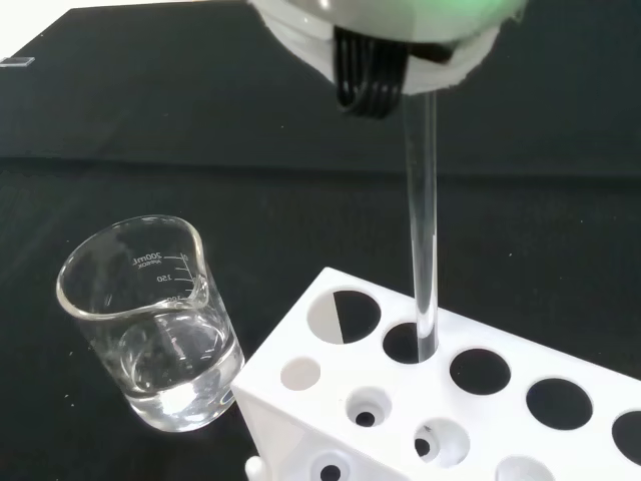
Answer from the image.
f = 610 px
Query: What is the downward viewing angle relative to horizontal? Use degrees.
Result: 42
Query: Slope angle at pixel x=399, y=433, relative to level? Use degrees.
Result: 2
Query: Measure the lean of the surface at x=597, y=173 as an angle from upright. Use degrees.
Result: 90
